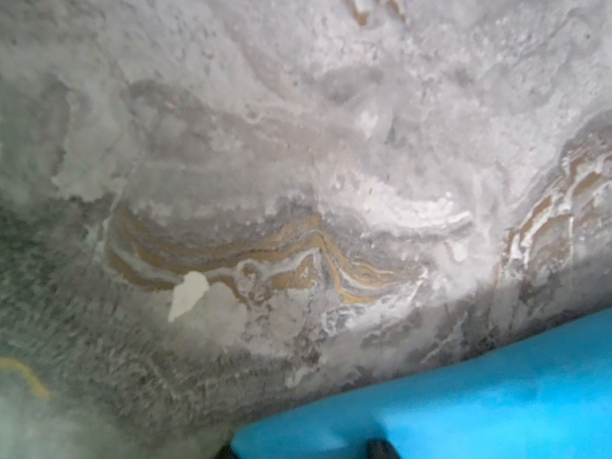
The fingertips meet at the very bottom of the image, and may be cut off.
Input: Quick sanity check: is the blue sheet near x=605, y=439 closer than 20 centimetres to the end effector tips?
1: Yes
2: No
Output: 1
